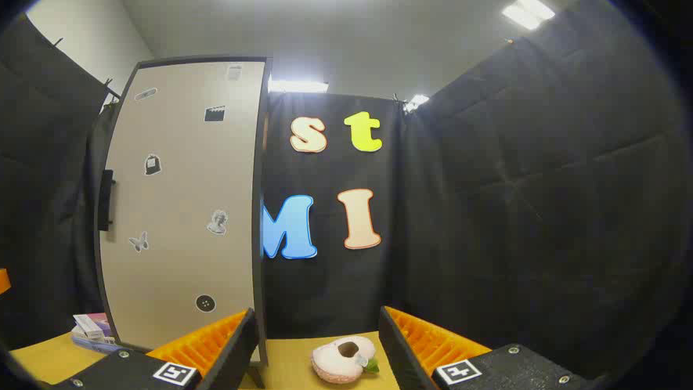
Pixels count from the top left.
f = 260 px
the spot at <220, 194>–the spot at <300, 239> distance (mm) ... 652
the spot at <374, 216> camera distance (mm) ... 1172
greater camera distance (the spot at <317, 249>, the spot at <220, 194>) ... spot at <317, 249>
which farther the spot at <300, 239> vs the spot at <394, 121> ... spot at <394, 121>
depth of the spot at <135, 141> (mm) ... 425
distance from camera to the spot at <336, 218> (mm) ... 1145
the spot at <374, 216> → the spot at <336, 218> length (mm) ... 183
